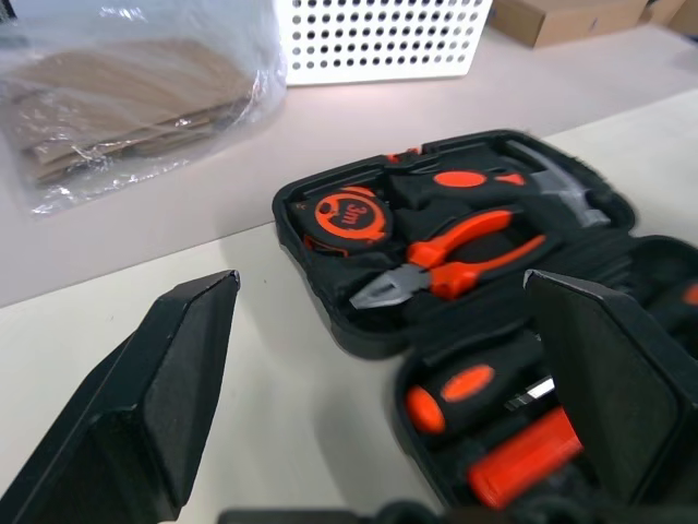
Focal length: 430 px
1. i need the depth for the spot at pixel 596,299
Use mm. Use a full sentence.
The spot at pixel 596,299 sits 77 mm from the camera.
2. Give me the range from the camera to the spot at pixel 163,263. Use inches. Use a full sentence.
The depth of the spot at pixel 163,263 is 10.7 in.
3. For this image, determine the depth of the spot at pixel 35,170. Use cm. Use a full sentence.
The z-distance from the camera to the spot at pixel 35,170 is 31.1 cm.
